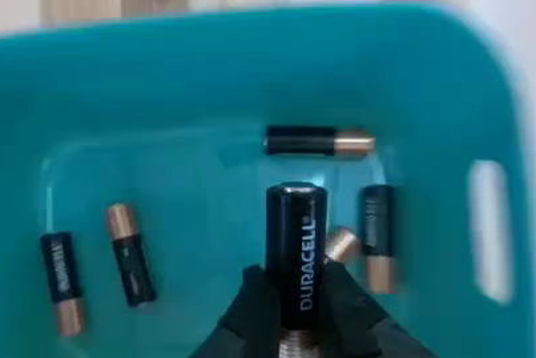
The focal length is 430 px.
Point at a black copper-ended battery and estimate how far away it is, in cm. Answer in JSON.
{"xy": [140, 292], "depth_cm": 20.0}
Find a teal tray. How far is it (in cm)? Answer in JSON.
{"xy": [63, 121], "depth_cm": 19.2}
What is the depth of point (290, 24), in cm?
14.2
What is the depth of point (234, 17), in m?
0.138
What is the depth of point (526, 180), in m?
0.133
